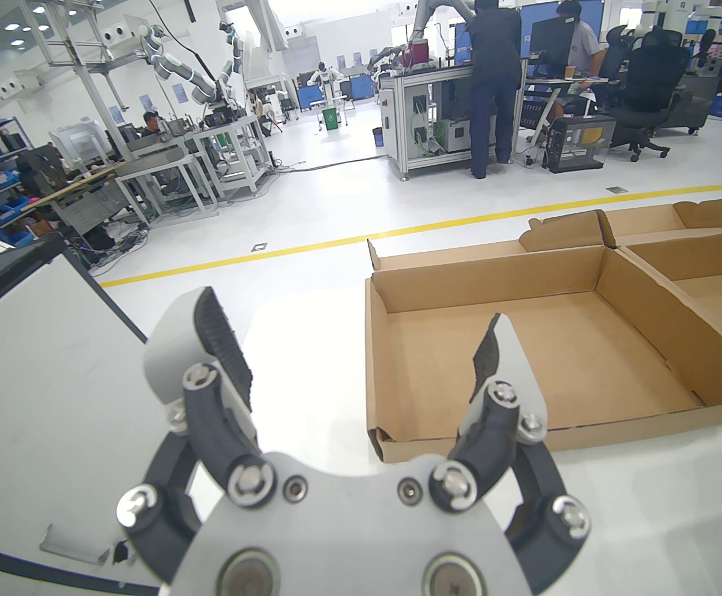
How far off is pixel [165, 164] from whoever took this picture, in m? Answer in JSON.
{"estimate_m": 2.889}
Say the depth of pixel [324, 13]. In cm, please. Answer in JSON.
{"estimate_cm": 451.5}
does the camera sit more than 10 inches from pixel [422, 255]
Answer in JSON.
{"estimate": true}
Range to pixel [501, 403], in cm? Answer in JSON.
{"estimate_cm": 7.7}
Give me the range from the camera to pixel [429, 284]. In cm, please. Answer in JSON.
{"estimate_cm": 37.6}
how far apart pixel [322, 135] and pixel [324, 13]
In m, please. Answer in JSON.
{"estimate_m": 2.089}
